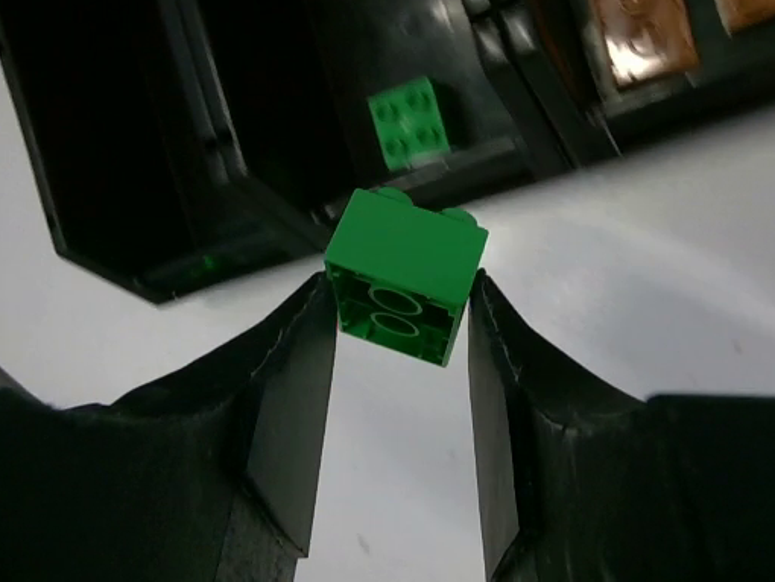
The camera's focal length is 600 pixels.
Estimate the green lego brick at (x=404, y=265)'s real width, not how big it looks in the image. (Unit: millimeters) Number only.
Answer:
31
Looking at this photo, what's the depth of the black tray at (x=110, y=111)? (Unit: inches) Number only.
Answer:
12.9
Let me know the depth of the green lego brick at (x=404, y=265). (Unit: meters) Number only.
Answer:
0.126
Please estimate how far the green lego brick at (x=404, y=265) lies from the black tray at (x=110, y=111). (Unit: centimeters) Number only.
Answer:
27.2
